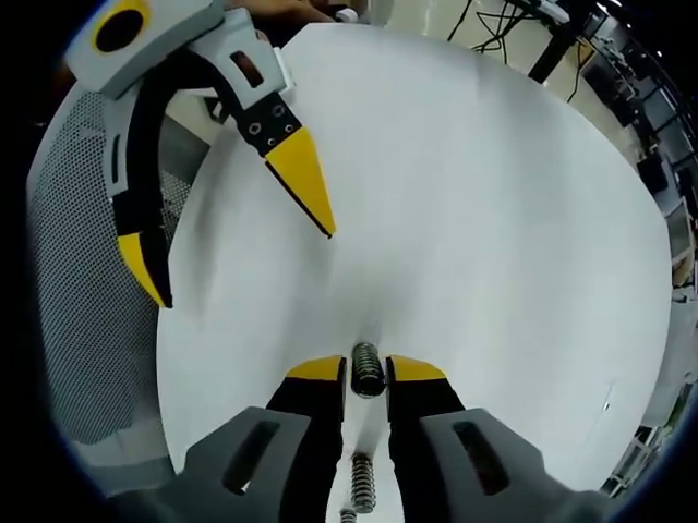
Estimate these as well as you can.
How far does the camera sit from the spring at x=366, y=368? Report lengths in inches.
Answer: about 4.1 in
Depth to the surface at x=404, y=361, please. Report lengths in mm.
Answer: about 101 mm
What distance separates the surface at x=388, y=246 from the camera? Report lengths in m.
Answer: about 0.158 m
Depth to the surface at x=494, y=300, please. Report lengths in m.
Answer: about 0.152 m
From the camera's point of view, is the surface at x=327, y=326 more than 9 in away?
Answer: no
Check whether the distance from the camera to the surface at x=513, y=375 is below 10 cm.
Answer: no
